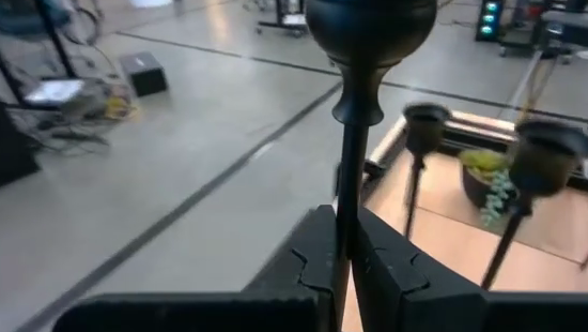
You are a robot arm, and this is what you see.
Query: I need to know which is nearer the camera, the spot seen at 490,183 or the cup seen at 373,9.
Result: The cup.
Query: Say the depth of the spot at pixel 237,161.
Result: Around 2.17 m.
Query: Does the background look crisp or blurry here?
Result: Blurry
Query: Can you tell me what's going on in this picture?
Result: A black gripper holds a slim black candle holder by its stem, with two similar holders and a potted plant on a wooden surface to the right and a grey floor with cables and equipment behind.
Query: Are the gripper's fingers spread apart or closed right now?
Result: Closed, around a dark stem
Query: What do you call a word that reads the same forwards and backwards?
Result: A palindrome
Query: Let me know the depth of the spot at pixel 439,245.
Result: Around 0.41 m.
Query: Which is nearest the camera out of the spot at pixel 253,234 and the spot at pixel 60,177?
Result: The spot at pixel 253,234.
